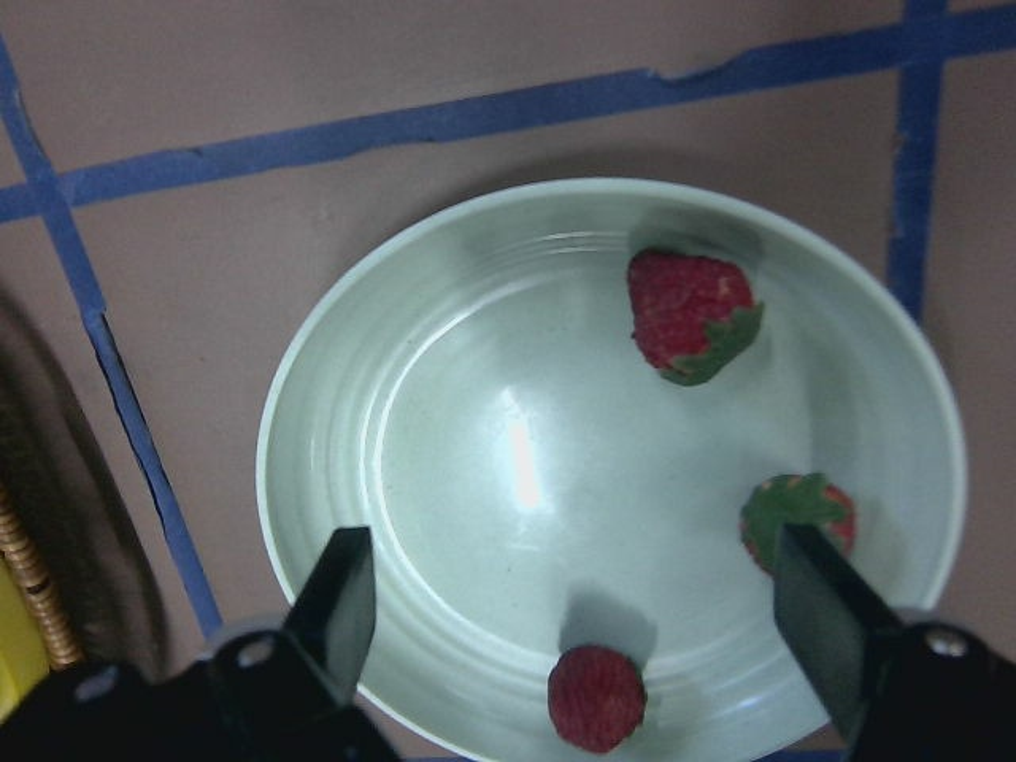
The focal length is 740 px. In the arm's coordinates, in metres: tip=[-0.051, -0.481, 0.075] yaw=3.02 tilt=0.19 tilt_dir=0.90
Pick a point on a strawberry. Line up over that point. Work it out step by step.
Strawberry: at (696, 310)
Spot straight below the gripper: (585, 430)
Error right in the image ≈ 0.027 m
Error up in the image ≈ 0.044 m
Image right, in the arm's axes = (cos(yaw), sin(yaw)) = (cos(3.02), sin(3.02)) = (-0.993, 0.121)
Image up, in the arm's axes = (-sin(yaw), cos(yaw)) = (-0.121, -0.993)
Move = error right × image right + error up × image up = 0.027 × (-0.993, 0.121) + 0.044 × (-0.121, -0.993) = (-0.032, -0.040) m
Goal = tip + move = (-0.051, -0.481) + (-0.032, -0.040) = (-0.083, -0.521) m
Length of the move = √((-0.032)² + (-0.040)²) = 0.051 m
Lined up to begin with (within 0.02 m)? 0.051 ≥ 0.02, so no
